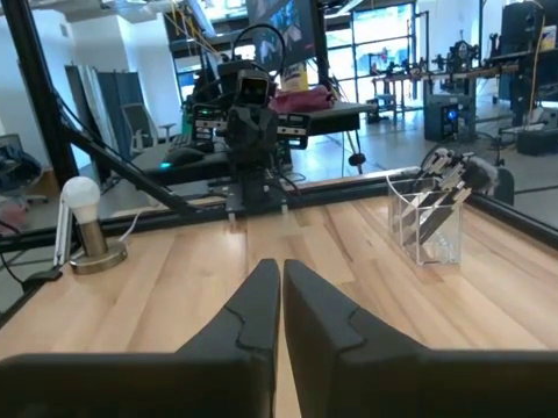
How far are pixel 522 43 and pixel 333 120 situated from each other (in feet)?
13.298

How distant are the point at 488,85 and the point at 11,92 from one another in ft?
18.839

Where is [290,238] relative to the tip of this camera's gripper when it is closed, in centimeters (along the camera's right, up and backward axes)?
(1.6, -3.0, -51.9)

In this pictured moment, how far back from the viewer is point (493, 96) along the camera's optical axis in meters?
4.716

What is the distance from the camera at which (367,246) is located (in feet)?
1.862

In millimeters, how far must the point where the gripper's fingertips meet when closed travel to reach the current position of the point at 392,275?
403

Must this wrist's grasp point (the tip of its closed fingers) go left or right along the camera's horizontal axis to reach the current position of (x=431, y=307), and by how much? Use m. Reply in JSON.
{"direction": "right", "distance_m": 0.161}

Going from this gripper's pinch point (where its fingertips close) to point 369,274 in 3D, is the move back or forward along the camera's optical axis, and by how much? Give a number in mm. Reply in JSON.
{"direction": "forward", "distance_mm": 382}

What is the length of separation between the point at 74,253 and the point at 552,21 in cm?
487.4

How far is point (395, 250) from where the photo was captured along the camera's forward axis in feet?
1.790

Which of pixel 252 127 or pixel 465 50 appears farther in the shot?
pixel 465 50

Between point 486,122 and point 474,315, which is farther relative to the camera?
point 486,122

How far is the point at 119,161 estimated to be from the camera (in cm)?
70.9

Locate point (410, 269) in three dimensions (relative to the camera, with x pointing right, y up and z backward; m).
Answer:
(0.166, -0.077, -0.493)

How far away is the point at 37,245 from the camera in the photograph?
2.420 ft

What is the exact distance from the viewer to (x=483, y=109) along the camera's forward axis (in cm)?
471.6

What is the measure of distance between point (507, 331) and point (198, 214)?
0.551 metres

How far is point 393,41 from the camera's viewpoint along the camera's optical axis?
458.4 centimetres

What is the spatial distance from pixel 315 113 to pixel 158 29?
162.48 inches

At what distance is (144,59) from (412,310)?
4.851 meters

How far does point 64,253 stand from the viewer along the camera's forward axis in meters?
0.653

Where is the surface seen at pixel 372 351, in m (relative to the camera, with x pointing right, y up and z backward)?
(0.014, -0.022, -0.060)

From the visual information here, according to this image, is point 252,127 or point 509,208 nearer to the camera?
point 252,127

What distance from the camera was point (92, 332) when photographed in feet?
1.424

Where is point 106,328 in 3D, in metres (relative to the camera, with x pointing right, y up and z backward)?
(-0.210, -0.145, -0.439)

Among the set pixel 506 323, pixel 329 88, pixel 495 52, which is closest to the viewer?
pixel 506 323

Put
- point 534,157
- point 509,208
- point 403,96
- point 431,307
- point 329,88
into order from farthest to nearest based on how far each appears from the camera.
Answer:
point 403,96 → point 534,157 → point 329,88 → point 509,208 → point 431,307
